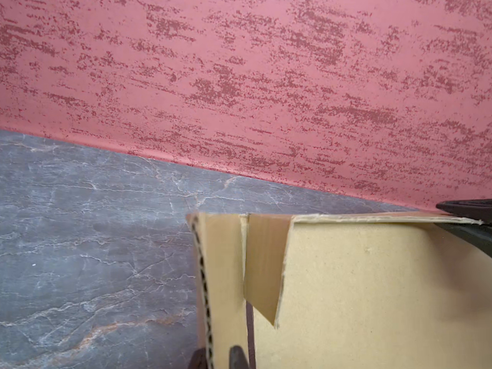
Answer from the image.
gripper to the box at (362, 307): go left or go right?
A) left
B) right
B
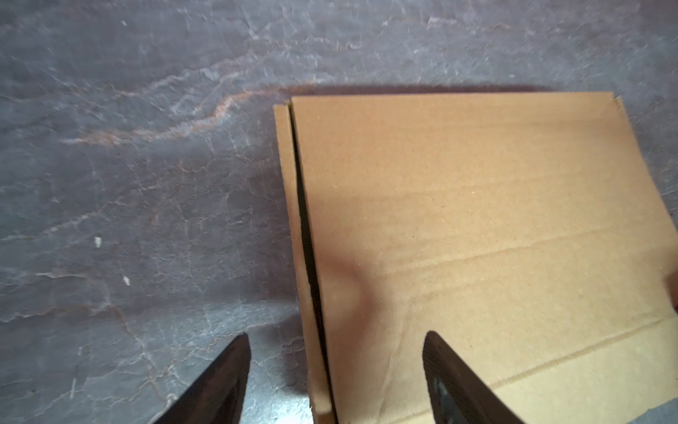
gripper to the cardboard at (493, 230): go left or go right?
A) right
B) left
A
